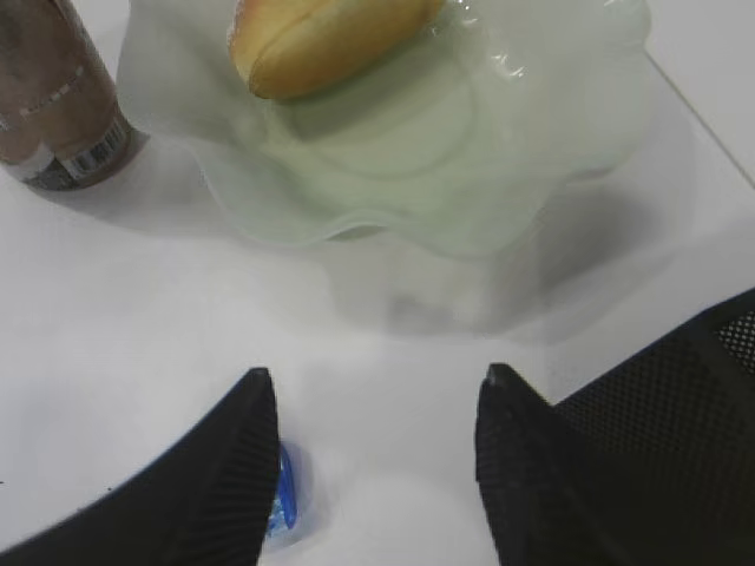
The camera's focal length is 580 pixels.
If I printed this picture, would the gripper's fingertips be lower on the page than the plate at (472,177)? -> Yes.
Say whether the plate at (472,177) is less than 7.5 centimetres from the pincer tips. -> No.
